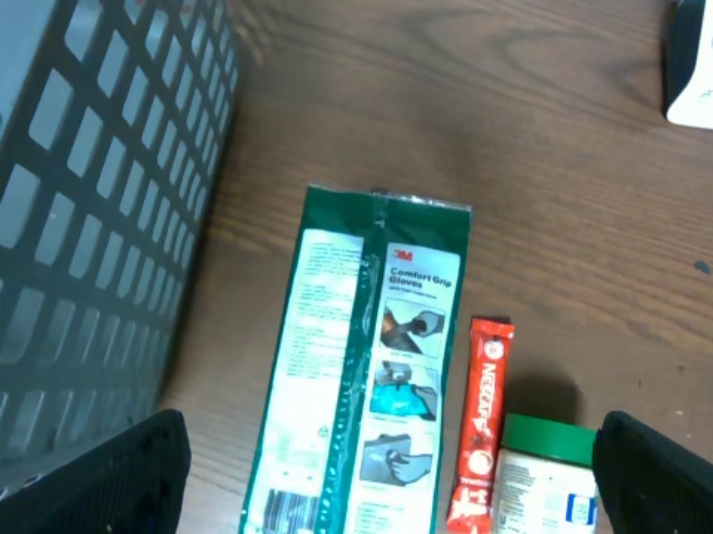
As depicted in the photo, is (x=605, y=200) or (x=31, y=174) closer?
(x=31, y=174)

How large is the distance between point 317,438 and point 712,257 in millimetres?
364

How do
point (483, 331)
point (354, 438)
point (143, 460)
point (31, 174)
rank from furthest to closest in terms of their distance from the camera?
point (483, 331)
point (354, 438)
point (31, 174)
point (143, 460)

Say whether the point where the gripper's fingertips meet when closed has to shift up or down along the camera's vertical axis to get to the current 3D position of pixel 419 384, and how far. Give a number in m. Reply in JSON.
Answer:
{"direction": "down", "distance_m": 0.054}

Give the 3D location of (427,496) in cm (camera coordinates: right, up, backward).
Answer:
(5.0, -16.3, -33.9)

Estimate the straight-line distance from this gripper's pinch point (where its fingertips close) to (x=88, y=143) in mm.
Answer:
167

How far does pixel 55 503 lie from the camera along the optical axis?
65 millimetres

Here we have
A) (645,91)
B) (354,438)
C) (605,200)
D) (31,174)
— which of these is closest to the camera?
(31,174)

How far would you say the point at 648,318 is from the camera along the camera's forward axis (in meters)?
0.383

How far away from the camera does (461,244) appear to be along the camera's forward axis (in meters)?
0.395

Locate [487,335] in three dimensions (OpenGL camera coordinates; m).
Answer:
(0.104, -0.054, -0.374)

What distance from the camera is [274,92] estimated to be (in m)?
0.436

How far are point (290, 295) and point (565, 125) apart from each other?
289 millimetres

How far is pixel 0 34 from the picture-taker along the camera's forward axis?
0.152 meters

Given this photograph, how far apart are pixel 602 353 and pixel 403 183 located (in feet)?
0.708

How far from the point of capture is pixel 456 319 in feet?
1.253

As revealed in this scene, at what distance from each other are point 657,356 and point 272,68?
41.4 centimetres

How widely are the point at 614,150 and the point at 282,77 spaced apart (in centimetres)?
30.7

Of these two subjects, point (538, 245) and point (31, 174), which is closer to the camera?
point (31, 174)

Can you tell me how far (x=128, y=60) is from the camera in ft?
0.684

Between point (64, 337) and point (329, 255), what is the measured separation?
8.30 inches

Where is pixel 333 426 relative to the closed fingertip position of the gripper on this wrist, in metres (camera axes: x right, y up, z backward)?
(-0.022, -0.082, -0.256)

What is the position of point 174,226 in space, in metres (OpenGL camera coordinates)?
(-0.112, 0.025, -0.306)

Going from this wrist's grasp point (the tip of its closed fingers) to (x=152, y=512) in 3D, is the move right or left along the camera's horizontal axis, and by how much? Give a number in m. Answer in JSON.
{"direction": "left", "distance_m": 0.042}

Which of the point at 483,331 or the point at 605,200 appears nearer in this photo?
the point at 483,331

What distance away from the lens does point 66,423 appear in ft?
0.723

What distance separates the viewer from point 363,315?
0.371 metres
